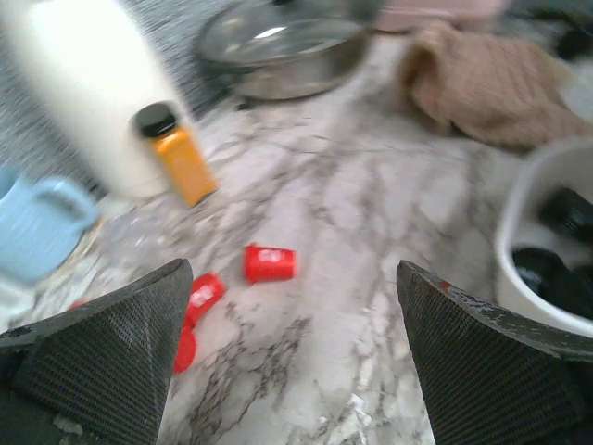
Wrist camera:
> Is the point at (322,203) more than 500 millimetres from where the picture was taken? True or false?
false
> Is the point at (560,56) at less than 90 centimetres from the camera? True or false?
true
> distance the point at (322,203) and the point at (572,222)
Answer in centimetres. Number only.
21
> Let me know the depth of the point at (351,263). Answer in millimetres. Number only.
317
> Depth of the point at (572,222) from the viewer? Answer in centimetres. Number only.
27
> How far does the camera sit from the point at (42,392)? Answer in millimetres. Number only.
64
